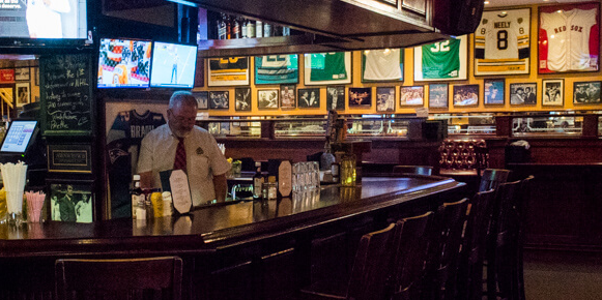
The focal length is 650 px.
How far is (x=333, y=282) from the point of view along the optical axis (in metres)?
3.11

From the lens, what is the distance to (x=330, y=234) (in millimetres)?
3619

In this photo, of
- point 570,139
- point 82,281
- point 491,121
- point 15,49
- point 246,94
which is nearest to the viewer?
point 82,281

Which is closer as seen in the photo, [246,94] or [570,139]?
[570,139]

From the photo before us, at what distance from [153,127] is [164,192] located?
2605 mm

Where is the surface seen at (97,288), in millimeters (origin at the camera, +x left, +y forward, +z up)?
(628, 1989, -428)

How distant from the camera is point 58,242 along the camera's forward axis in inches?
95.2

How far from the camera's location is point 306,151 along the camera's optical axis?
30.8 ft

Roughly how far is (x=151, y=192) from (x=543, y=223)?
558 cm

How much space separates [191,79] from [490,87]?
7111 millimetres

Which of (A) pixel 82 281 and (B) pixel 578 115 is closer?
(A) pixel 82 281

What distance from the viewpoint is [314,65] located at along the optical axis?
476 inches

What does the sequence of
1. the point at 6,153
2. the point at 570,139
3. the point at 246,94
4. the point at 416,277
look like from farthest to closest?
the point at 246,94
the point at 570,139
the point at 6,153
the point at 416,277

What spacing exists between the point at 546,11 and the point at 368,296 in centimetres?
944

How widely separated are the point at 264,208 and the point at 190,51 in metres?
2.47

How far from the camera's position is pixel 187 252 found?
2486 mm

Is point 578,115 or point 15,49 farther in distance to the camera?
point 578,115

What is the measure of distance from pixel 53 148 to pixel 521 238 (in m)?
3.75

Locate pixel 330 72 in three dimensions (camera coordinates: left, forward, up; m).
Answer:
(-0.54, 12.09, 1.44)

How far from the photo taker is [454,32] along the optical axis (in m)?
5.47

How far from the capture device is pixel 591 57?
34.9 feet

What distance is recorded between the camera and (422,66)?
11.5 meters

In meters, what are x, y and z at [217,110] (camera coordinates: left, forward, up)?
(1.71, 13.13, 0.81)
